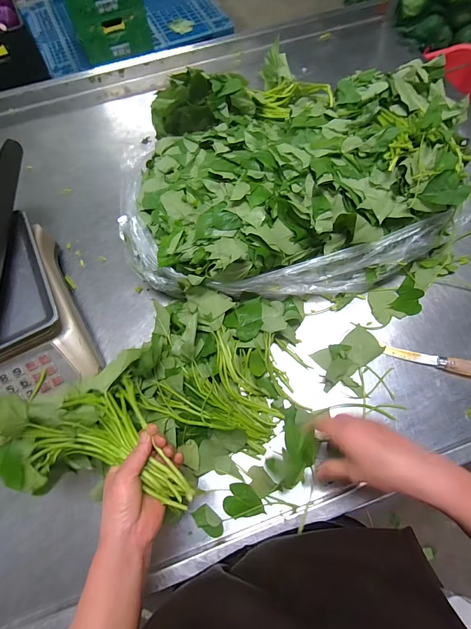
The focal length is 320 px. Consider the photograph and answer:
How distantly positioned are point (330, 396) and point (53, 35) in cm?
272.8

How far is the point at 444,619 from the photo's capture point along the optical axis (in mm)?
190

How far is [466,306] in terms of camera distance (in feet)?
1.888

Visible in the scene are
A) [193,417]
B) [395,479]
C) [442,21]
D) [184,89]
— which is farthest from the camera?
[442,21]

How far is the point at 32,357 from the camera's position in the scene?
1.630ft

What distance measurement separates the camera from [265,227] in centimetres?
50.2

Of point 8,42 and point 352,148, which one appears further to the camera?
point 8,42

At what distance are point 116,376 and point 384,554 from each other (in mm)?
354

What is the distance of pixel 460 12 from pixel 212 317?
2.048m

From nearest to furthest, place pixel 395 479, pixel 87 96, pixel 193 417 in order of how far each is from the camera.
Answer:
1. pixel 395 479
2. pixel 193 417
3. pixel 87 96

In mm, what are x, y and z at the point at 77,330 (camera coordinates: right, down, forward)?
(-258, 25, 530)

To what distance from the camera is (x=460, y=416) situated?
0.512 metres

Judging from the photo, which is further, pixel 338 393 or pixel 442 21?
pixel 442 21

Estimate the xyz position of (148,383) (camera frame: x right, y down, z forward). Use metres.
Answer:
(-0.132, 0.104, 0.491)

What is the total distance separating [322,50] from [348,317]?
80.0 cm

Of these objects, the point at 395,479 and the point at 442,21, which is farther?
the point at 442,21

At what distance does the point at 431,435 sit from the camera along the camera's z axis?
0.500 metres

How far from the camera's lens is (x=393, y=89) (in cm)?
52.8

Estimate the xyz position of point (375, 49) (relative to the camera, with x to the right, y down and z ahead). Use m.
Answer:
(0.382, -0.720, 0.864)

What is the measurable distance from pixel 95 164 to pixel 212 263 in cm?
48.3

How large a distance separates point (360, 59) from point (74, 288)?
943mm

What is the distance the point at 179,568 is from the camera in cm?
42.6

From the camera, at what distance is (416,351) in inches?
21.70
